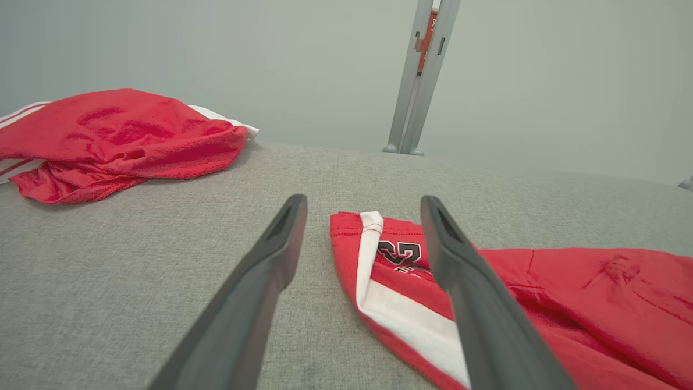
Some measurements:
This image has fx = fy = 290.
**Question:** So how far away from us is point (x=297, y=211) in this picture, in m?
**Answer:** 0.09 m

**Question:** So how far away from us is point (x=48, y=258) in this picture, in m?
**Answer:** 0.20 m

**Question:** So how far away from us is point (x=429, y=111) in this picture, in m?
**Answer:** 0.67 m

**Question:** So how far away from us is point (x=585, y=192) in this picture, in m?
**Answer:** 0.38 m

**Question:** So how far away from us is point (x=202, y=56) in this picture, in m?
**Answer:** 0.58 m

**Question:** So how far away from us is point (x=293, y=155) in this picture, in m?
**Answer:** 0.37 m

